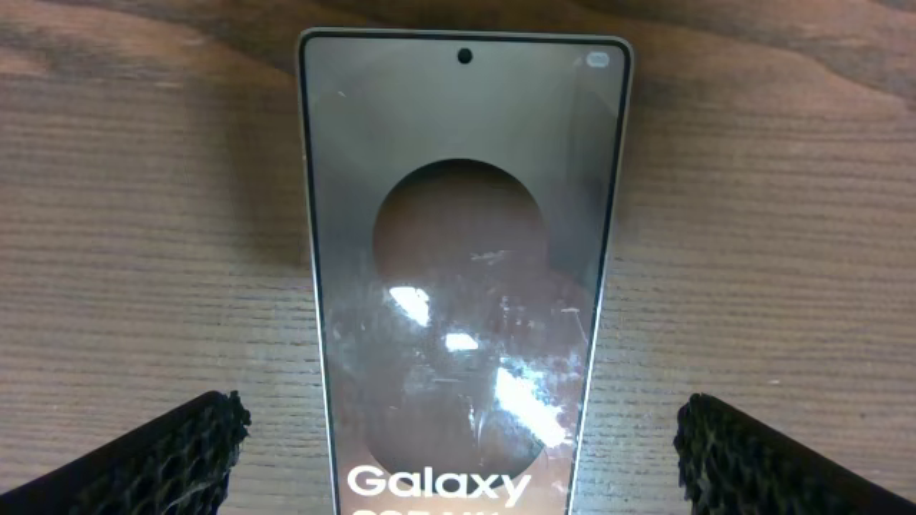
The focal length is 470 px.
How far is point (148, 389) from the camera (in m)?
0.144
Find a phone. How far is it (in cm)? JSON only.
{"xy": [463, 122], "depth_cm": 11.0}
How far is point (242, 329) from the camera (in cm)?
13.8
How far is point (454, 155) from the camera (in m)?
0.113
